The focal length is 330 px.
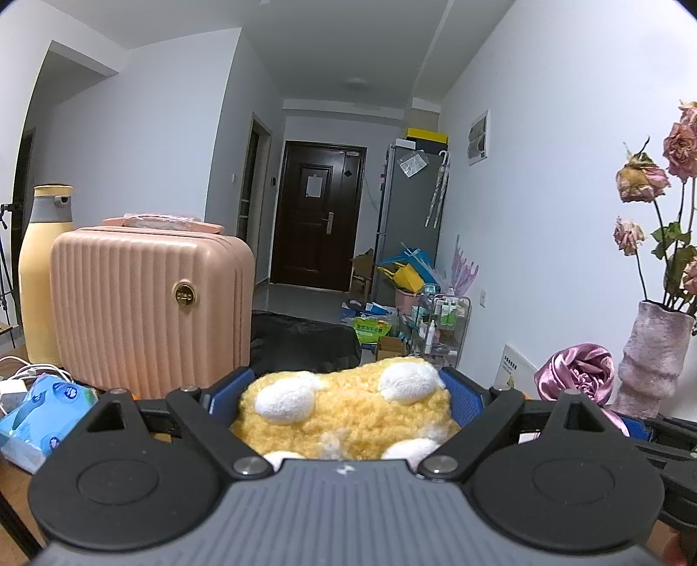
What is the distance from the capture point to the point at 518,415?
8.3cm

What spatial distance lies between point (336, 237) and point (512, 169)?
338.1cm

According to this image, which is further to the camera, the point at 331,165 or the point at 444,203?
the point at 331,165

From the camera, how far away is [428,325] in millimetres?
1989

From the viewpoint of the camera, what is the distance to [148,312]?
337mm

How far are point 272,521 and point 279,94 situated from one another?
4611 millimetres

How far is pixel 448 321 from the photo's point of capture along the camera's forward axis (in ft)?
6.078

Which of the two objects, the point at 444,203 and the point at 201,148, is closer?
the point at 201,148

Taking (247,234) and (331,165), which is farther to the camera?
(331,165)

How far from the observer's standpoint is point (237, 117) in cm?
263.5

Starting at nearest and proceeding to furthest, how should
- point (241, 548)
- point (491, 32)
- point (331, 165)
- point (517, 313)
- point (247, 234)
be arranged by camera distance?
point (241, 548)
point (517, 313)
point (491, 32)
point (247, 234)
point (331, 165)

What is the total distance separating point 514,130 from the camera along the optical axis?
4.690 feet

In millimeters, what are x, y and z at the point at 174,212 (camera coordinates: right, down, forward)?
(-1444, -658, 2413)

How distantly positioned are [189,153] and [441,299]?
2265mm

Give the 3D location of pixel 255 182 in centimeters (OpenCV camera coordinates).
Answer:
(-112.7, -135.0, 378.1)

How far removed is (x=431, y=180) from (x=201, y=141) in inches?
80.45

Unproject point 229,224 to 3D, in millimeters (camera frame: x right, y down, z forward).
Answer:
(-1163, -662, 3052)

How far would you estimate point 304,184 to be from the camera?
14.884 ft

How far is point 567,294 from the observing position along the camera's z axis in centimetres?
97.3

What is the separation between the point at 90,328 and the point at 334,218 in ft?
14.572

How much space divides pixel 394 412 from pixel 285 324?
114.9 cm

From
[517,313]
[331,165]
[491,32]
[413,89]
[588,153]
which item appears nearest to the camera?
[588,153]

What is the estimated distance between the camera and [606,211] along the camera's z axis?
2.506 ft
